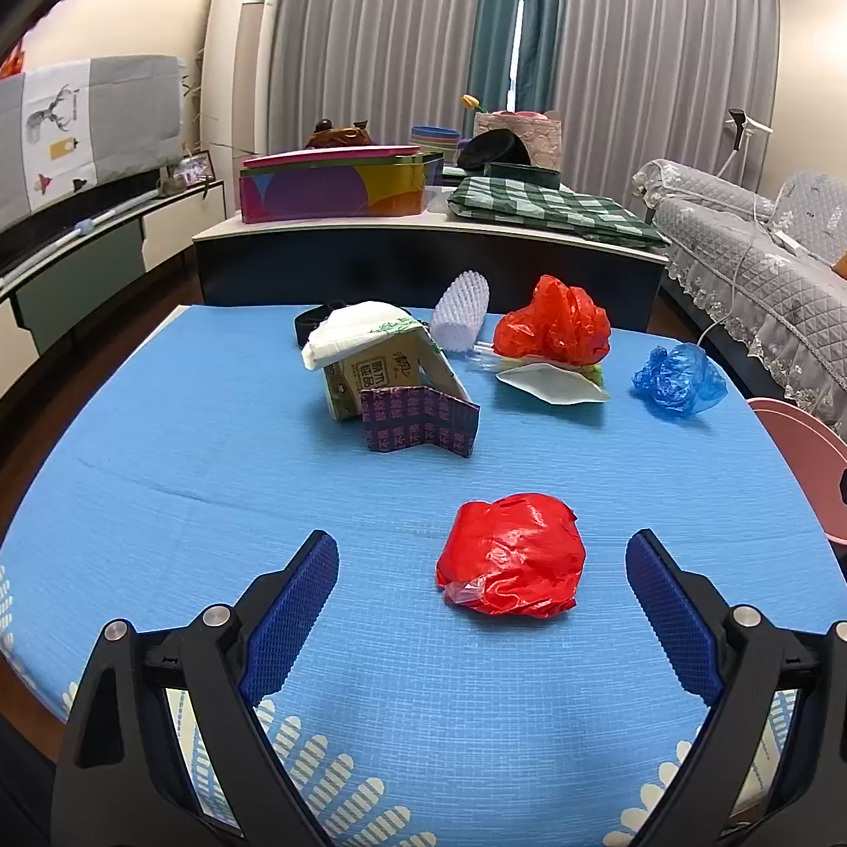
If a spotlight crossed the photo starting at the left edge, would it light the blue plastic bag @ <679, 380> before or after lighting the centre? -> after
Is it false that the white-green wrapper sits right of the photo's centre? -> no
